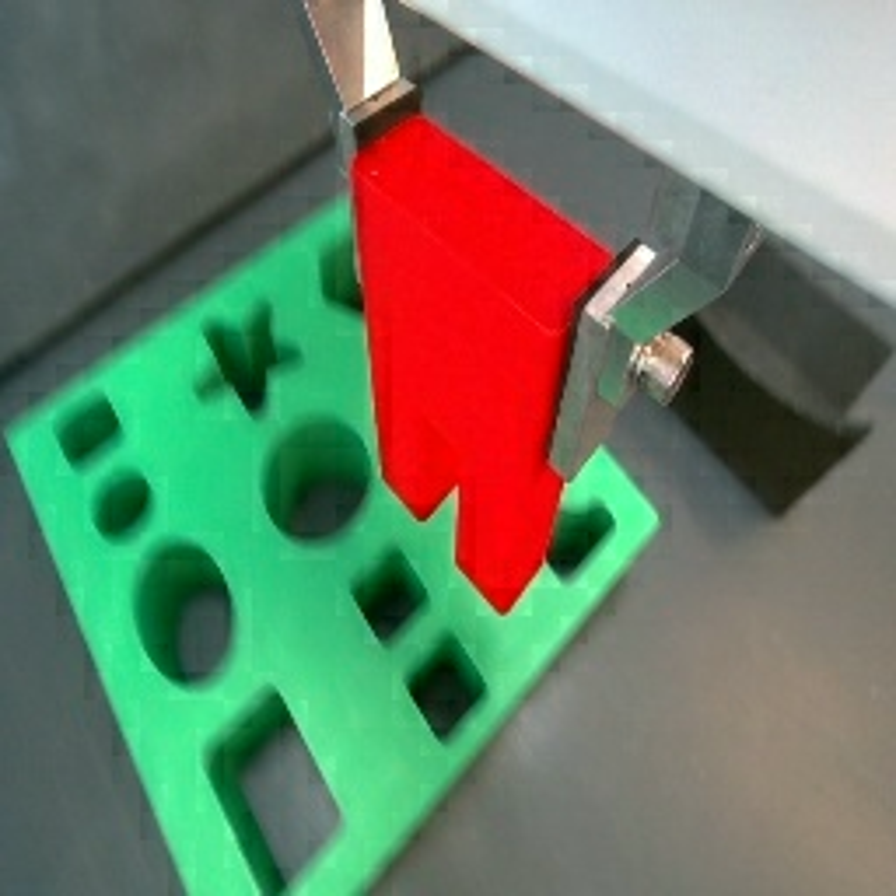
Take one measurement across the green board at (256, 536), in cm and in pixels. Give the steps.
Real span ≈ 23.9 cm
Endpoints: (87, 374), (478, 750)
Span in the image = √((478 − 87)² + (750 − 374)²) = 542 px
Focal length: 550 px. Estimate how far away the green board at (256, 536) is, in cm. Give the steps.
Depth = focal length × real span ÷ span in the image = 550 × 23.9 ÷ 542 = 24.3 cm
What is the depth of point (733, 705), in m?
0.279
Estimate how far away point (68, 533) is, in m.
0.249
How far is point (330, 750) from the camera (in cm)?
22.0
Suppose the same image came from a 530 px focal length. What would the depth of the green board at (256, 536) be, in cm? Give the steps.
Depth = focal length × real span ÷ span in the image = 530 × 23.9 ÷ 542 = 23.4 cm
